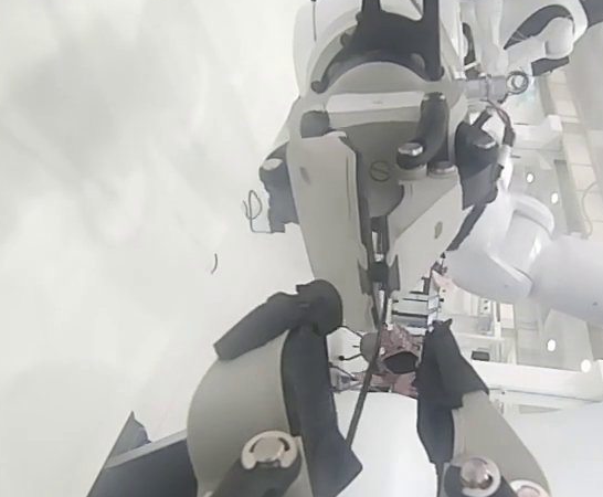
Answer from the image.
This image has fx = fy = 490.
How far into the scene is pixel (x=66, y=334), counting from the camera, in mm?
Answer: It's 285 millimetres away.
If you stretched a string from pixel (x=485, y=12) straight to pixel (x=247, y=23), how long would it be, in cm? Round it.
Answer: Best guess: 198 centimetres.
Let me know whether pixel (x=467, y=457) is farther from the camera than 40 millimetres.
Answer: Yes
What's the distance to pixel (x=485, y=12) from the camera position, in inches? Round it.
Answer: I'd estimate 85 inches.
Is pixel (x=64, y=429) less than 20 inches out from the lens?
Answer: Yes
